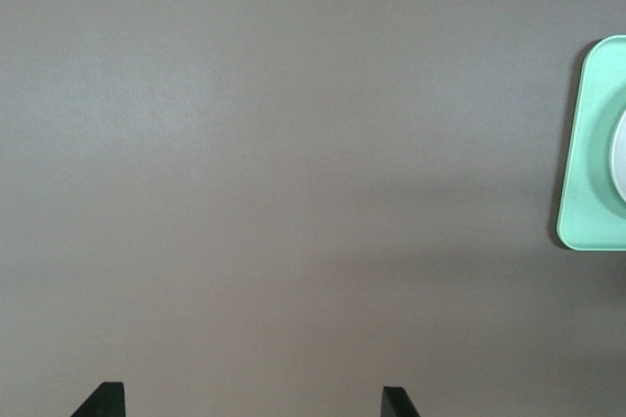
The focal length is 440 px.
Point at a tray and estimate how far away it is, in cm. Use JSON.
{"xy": [596, 221], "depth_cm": 57.5}
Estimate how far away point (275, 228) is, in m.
0.583
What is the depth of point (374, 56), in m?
0.536
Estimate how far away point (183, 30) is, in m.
0.530
